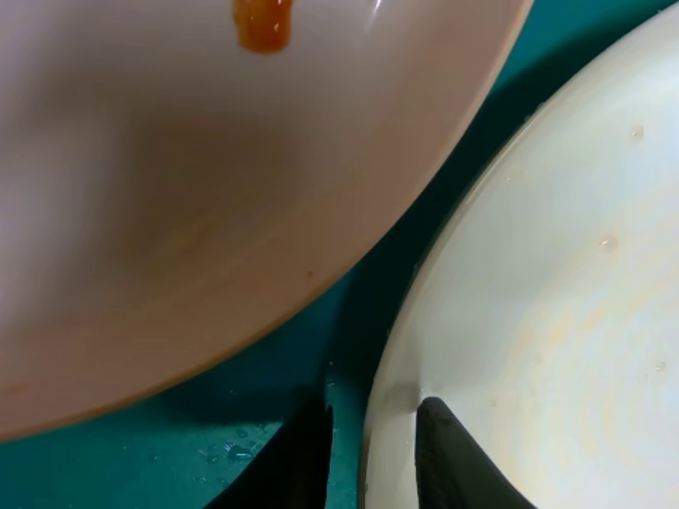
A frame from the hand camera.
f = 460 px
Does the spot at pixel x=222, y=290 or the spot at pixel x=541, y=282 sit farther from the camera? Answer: spot at pixel x=541, y=282
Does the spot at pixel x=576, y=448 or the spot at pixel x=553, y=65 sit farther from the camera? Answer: spot at pixel x=576, y=448
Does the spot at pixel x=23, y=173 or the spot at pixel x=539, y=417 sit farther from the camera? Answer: spot at pixel x=539, y=417
